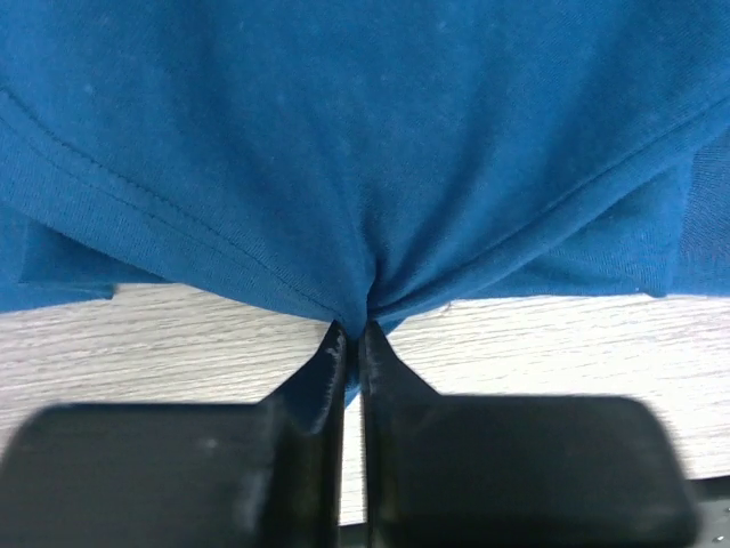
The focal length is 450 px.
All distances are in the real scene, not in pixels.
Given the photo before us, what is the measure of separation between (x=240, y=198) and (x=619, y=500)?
110 millimetres

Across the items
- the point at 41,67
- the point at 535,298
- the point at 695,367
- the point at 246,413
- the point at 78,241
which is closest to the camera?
the point at 246,413

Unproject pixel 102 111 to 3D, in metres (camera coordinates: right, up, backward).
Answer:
(-0.065, 0.040, -0.109)

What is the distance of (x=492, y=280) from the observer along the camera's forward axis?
0.447ft

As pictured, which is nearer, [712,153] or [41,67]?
[41,67]

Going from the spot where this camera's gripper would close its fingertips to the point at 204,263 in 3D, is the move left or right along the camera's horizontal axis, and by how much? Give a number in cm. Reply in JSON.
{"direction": "left", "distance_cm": 4.3}

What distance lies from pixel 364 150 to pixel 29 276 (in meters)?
0.10

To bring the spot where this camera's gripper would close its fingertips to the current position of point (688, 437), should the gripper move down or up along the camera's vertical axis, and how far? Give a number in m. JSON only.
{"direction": "down", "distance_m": 0.052}

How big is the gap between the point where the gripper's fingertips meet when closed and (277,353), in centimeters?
2.9

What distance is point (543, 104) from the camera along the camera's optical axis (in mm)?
119

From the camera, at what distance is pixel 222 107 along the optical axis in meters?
0.11

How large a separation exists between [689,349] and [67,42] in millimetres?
218

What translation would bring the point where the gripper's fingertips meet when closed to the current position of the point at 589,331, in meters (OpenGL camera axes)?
(0.083, -0.002, -0.010)

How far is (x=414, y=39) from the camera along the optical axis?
108mm

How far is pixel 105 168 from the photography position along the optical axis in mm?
115

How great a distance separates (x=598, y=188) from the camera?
126 millimetres

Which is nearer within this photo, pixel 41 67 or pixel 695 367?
pixel 41 67

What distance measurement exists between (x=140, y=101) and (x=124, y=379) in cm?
9.6

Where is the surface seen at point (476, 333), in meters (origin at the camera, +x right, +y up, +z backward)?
(0.038, -0.020, -0.156)

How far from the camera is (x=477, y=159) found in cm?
12.3

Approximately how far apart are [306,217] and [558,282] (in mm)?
82

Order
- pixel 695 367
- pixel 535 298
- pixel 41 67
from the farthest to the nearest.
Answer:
pixel 695 367 → pixel 535 298 → pixel 41 67

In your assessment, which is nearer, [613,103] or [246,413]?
[246,413]

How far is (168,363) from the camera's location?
0.501 ft

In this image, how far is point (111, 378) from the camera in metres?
0.15

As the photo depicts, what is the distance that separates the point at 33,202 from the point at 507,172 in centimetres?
12.6

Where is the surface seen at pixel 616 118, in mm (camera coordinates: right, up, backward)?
(68, 43, -120)
